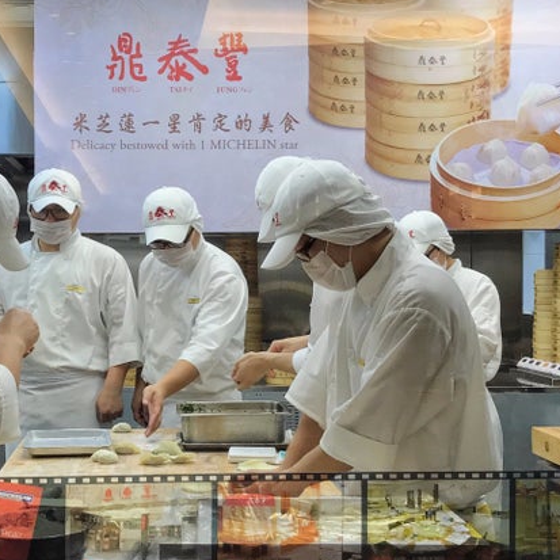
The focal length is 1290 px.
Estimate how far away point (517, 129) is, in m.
3.835
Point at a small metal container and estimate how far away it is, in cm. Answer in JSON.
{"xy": [231, 423], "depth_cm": 378.8}
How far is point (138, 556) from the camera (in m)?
3.624
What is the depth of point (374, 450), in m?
3.710
